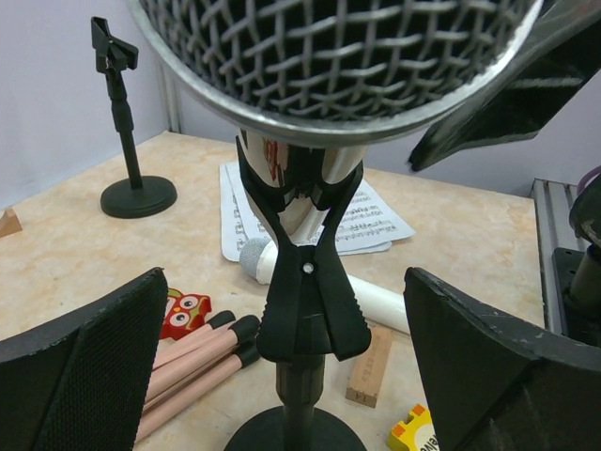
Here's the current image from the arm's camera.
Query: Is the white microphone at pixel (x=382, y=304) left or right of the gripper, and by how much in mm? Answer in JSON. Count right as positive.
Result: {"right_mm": 92}
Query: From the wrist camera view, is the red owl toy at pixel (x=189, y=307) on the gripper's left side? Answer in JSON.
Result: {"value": true}
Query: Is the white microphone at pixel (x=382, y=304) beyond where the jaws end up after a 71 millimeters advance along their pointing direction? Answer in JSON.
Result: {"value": true}
